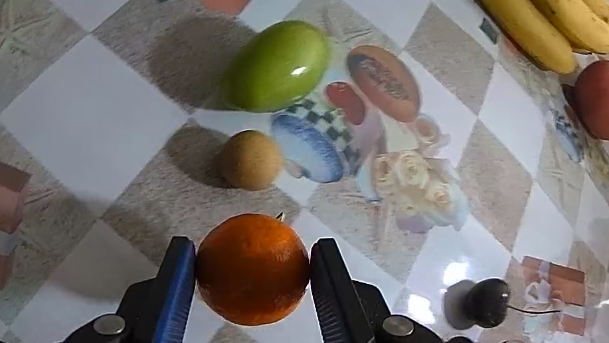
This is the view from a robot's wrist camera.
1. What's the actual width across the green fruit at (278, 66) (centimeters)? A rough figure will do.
3
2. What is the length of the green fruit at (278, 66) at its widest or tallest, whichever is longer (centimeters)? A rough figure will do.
5
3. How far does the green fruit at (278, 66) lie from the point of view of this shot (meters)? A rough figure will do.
0.17
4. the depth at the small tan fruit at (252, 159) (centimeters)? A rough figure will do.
16
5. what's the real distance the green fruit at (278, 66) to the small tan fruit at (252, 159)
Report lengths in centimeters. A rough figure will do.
4
